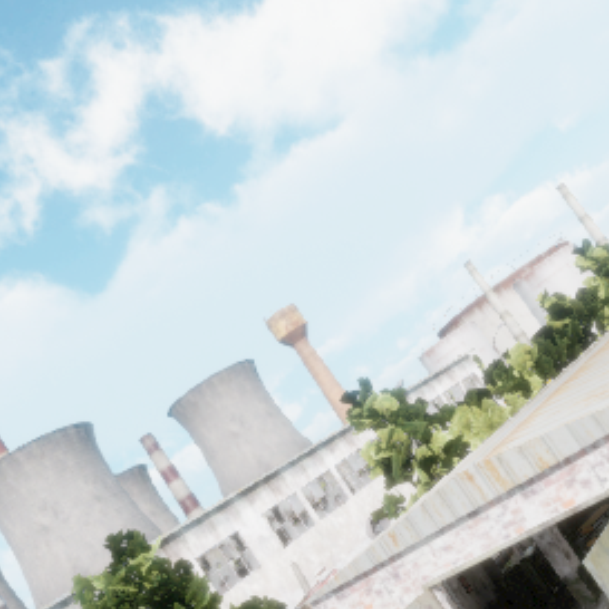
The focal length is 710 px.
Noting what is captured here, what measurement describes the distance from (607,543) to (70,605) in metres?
31.5

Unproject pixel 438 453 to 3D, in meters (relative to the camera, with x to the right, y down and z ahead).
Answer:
(5.76, 6.43, 29.11)

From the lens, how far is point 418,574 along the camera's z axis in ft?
50.1

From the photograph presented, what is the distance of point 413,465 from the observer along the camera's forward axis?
31.6 m

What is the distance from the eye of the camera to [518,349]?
42.9 meters

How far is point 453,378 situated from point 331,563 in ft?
90.2

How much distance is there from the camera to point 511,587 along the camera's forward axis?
20445mm

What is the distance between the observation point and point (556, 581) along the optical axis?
2108 cm

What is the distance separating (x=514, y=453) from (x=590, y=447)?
1424 mm

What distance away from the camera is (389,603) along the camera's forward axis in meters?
15.9

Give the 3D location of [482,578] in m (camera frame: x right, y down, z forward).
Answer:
(5.57, 8.56, 20.88)

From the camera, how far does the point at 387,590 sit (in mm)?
15872

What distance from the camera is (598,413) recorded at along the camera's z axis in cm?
1190

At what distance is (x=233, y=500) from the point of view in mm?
44536

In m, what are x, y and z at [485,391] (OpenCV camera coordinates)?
(9.37, 4.60, 35.25)
